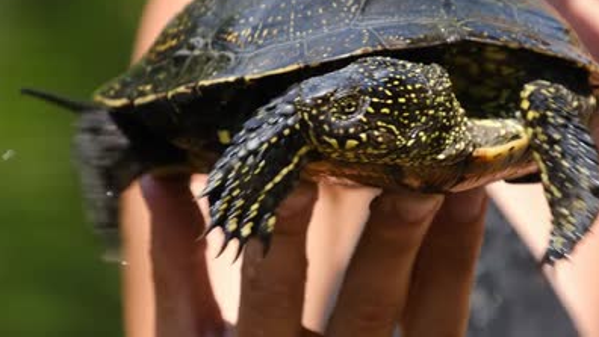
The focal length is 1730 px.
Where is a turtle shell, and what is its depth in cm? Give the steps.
Location: (344, 14)
Opposite edges: (99, 91), (543, 0)
Size in the image = sqrt((543 - 99)^2 + (91 - 0)^2) = 453 px
Real size ≈ 10.8 cm
Distance = focal length * real size / size in the image = 1730 * 10.8 / 453 = 41.2 cm
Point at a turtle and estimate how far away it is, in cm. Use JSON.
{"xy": [354, 86], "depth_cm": 38.5}
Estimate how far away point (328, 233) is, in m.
0.538
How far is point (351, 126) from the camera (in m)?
0.382
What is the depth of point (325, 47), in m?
0.397
